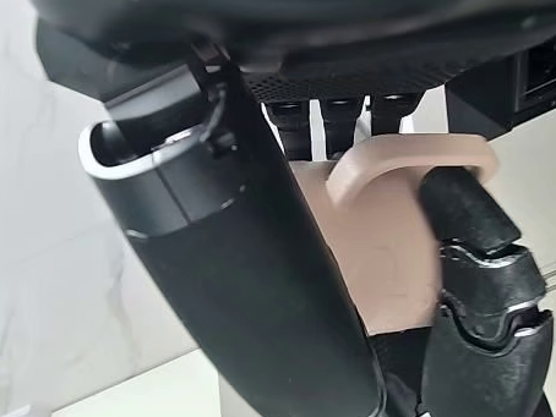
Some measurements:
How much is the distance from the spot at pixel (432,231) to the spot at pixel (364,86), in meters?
0.079 meters
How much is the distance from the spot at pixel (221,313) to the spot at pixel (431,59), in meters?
0.058 meters
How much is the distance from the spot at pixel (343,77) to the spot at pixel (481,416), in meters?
0.134 meters
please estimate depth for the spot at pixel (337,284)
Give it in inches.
3.1 inches
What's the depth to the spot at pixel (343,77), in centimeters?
8.2 centimeters
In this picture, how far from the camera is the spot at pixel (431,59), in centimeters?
6.0 centimeters
